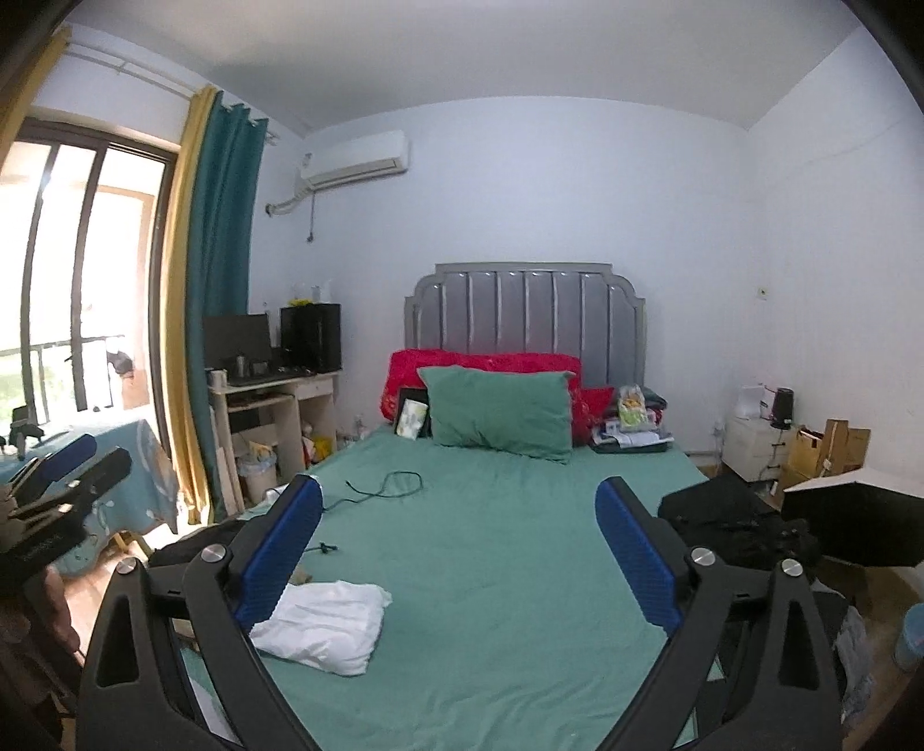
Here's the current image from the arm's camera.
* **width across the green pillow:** 320 mm
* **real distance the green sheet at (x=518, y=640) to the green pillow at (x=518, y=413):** 1009 mm
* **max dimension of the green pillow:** 619 mm
